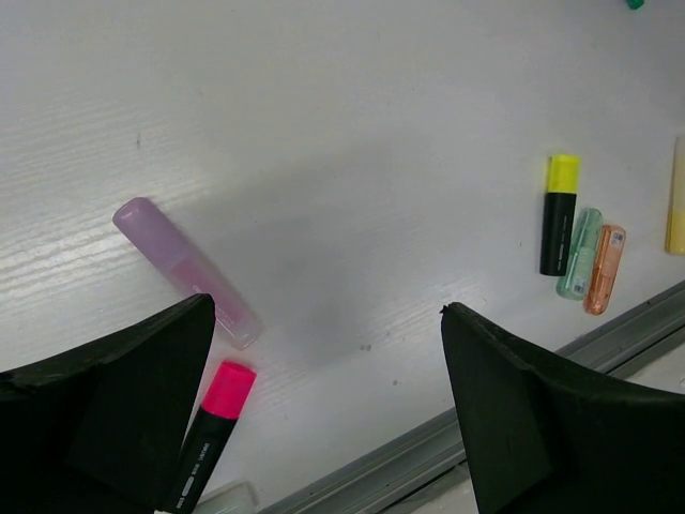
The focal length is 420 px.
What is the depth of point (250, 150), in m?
0.283
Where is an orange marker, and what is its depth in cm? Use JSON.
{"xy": [612, 240], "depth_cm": 38.5}
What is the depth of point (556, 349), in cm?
38.9
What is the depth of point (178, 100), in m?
0.265
